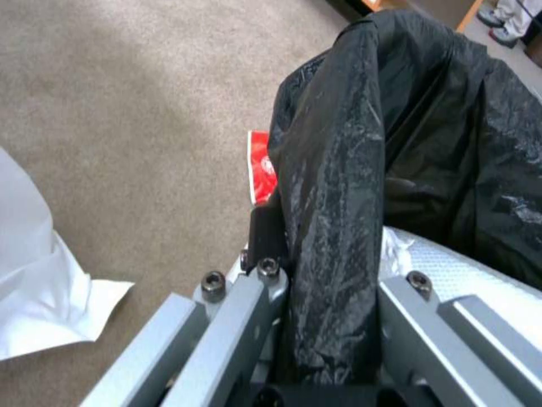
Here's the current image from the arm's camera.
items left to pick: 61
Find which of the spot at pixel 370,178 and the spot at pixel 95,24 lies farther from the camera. The spot at pixel 95,24 is the more distant one.
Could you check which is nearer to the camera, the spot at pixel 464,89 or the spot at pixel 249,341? the spot at pixel 249,341
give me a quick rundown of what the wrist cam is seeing The gripper is at the bottom of the view with black, wrinkled, shiny sheet material between its fingers. Below is a beige-brown carpet, with something white and sheet-like on the left and a red and white item partly hidden behind the black material. Someone's feet are visible in the top right corner.
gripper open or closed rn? It's partly open, with the black material between the fingers.
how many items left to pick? 61 items are left to pick.
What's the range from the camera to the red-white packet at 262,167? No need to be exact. I'd say 644 millimetres.
